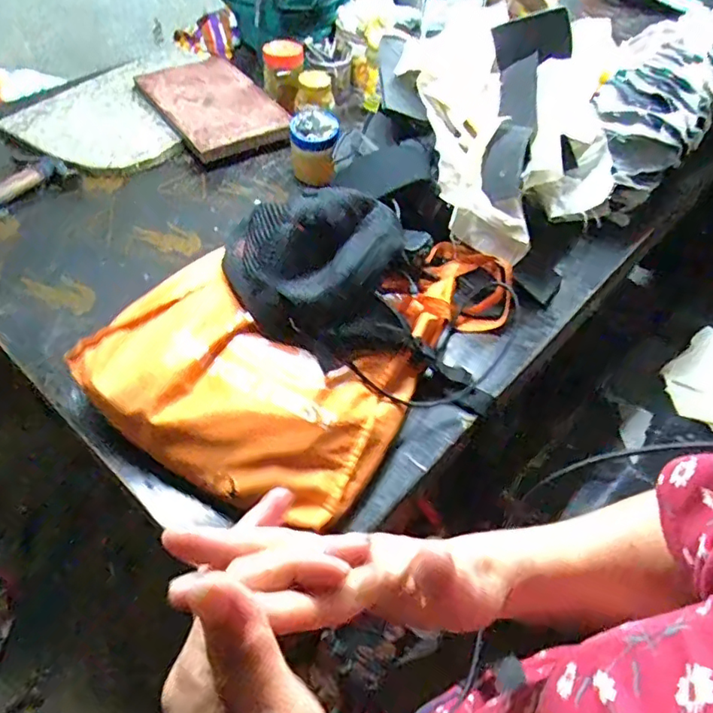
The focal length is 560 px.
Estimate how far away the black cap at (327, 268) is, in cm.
59.8
